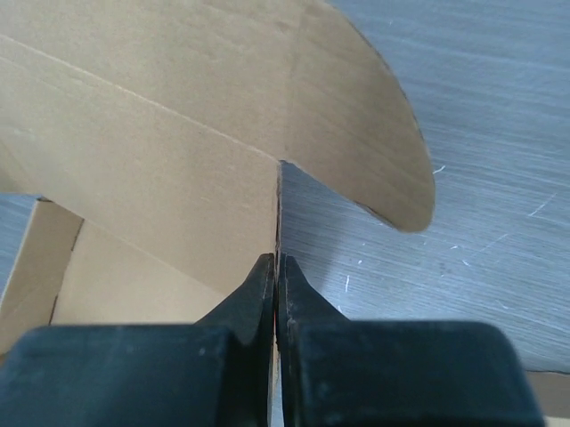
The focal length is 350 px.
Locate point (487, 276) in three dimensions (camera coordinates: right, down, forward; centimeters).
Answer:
(19.0, 5.4, 31.8)

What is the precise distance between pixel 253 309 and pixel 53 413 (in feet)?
0.20

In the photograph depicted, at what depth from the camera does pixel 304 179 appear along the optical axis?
1.141ft

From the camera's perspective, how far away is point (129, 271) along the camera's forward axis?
39.1cm

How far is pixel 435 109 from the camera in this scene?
0.32m

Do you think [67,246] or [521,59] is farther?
[67,246]

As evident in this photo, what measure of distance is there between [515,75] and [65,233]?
480 millimetres

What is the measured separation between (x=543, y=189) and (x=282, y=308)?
1.055ft

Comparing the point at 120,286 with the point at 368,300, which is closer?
the point at 368,300

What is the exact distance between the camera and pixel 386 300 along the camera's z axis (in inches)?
13.25

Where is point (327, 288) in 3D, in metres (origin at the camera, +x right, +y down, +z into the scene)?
(0.047, 0.071, 0.347)

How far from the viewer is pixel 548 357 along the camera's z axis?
0.31m

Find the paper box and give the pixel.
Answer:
(160,133)

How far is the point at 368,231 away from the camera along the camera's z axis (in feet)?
1.11

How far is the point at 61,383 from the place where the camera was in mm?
31

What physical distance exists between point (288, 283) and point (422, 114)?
0.912 ft

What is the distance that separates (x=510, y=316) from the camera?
316 mm
